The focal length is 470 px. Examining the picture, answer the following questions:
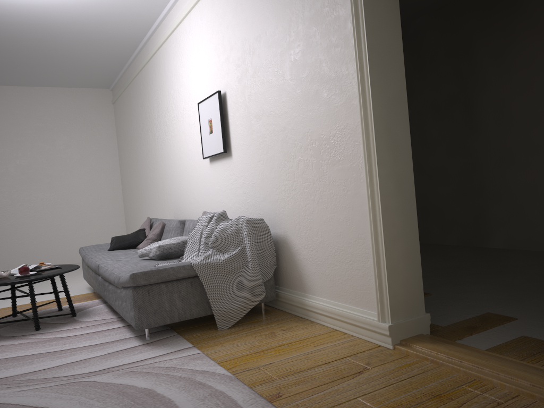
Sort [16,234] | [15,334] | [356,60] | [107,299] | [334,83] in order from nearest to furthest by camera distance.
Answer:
1. [356,60]
2. [334,83]
3. [15,334]
4. [107,299]
5. [16,234]

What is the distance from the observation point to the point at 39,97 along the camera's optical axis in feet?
27.5

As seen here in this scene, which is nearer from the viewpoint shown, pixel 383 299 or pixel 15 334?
pixel 383 299

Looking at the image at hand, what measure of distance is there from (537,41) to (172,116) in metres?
4.30

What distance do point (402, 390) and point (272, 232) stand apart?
190 centimetres

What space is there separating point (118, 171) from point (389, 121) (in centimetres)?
745

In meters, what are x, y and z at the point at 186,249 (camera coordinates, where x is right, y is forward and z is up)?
(-0.84, 3.80, -0.36)

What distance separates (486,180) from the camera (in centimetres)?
594

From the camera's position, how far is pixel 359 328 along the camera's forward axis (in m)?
2.87

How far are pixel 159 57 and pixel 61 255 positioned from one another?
4470 millimetres

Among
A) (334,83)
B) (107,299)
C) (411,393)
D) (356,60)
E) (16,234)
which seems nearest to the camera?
(411,393)

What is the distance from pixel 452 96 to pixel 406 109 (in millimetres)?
3928

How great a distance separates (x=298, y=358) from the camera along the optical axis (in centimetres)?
263

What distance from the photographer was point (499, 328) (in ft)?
9.41

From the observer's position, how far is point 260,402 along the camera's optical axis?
2099 mm

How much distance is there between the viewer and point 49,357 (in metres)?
3.04

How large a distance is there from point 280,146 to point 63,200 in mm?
6448

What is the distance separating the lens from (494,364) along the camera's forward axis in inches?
86.9

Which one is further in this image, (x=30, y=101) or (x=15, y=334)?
(x=30, y=101)

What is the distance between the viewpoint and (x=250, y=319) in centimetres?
355

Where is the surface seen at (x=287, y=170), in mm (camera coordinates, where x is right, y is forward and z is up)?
(-23, 3489, 254)

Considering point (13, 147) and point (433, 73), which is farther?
point (13, 147)

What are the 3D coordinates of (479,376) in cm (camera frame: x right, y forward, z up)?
(86, 214, -78)
